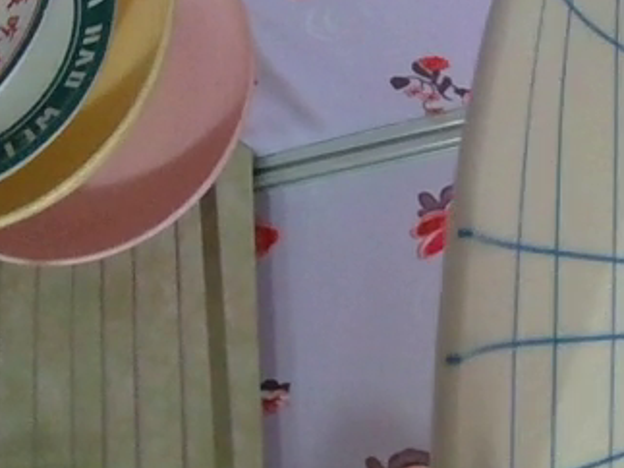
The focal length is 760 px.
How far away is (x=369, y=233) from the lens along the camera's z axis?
811 millimetres

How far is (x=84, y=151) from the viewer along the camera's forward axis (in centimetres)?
32.4

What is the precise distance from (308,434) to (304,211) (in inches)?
9.48

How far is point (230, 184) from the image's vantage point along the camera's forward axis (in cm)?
77.8

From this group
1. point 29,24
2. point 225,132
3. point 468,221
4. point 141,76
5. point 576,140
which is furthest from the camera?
point 225,132

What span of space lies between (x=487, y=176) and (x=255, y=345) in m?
0.69

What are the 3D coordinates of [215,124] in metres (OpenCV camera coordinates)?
(-0.049, -0.056, 0.404)

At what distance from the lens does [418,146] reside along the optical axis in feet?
2.60

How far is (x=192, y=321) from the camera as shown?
26.51 inches

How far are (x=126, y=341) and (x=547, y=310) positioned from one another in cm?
52.2

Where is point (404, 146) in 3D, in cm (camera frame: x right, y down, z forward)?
(9.8, -9.2, 79.7)

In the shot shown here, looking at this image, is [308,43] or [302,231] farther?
[302,231]

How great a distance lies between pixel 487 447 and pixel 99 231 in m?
0.33

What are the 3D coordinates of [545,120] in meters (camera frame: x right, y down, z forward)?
(0.031, -0.015, 0.099)

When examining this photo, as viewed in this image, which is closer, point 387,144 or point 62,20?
point 62,20

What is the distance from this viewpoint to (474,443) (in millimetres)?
87

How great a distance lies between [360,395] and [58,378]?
1.115 feet

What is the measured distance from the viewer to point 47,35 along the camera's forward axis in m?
0.34

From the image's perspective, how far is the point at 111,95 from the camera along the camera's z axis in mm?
330

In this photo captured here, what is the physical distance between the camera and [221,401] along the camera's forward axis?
0.69 m

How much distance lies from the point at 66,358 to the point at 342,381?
32.8 centimetres

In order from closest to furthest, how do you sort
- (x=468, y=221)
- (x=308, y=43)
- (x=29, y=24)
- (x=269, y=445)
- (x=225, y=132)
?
(x=468, y=221) → (x=29, y=24) → (x=225, y=132) → (x=308, y=43) → (x=269, y=445)
